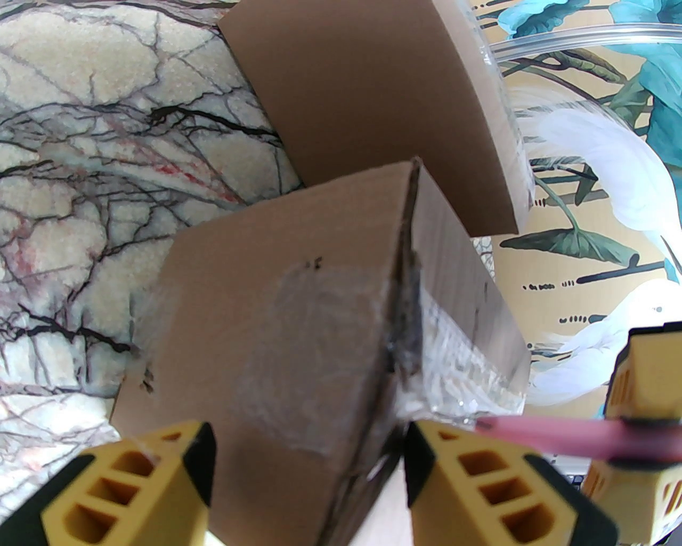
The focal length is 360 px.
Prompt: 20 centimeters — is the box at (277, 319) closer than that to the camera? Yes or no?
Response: yes

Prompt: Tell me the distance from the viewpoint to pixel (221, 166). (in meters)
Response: 0.241 meters

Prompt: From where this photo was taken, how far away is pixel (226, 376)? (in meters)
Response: 0.118 meters

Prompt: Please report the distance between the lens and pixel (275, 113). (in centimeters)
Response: 26.3 centimeters

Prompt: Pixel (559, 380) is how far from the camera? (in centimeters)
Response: 66.5 centimeters

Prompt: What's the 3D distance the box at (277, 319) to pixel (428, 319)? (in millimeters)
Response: 47 millimeters

